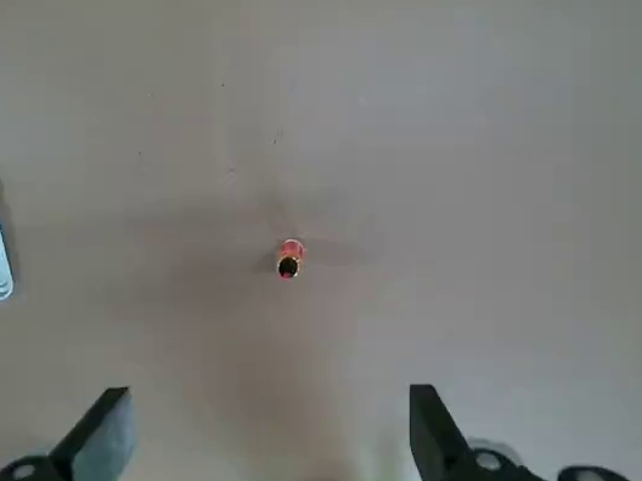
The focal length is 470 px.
### How far back from the lens is the point at (117, 115), in mm?
625 mm.

### Find the depth of the point at (390, 126). [mm]
628 mm.

### What's the distance to the point at (469, 295) from the camera position, in mm?
679 mm.

